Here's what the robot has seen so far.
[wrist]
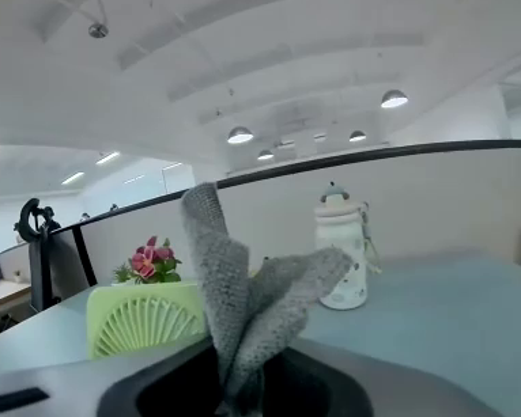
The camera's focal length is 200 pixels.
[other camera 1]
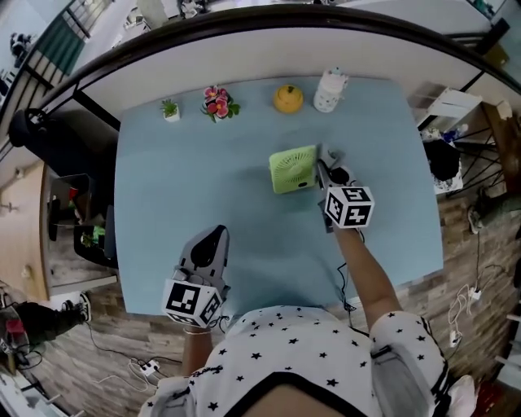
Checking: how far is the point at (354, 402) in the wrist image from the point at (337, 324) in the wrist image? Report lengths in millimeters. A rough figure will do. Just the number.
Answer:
260
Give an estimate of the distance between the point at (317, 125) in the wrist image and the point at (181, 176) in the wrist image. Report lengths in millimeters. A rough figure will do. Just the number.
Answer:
4086
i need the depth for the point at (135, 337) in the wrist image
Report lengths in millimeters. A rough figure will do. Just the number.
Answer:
109
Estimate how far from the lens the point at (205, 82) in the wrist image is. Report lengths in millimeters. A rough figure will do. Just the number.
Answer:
3626
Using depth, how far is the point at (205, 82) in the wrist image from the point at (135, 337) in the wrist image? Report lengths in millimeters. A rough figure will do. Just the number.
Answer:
4470
